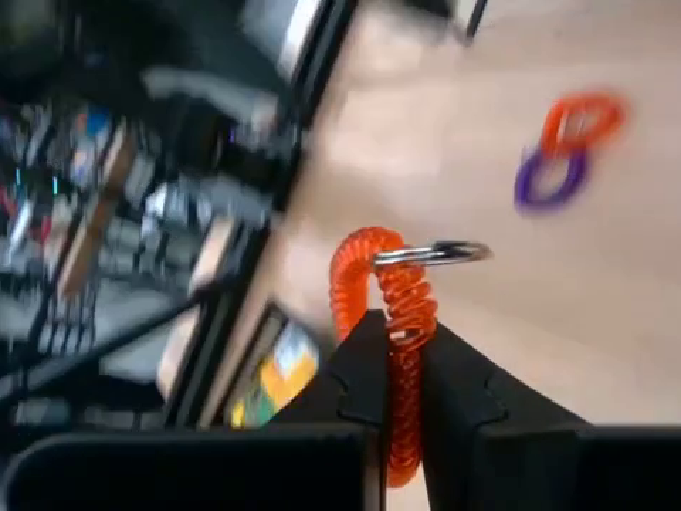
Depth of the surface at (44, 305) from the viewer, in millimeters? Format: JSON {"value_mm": 1745}
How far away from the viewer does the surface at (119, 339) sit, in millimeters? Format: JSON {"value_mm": 526}
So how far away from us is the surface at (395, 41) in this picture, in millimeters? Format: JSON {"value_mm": 506}
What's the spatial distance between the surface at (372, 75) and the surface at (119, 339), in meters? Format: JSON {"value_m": 0.412}
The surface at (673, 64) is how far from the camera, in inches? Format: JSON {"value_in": 10.7}
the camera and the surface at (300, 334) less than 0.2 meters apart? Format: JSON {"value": false}
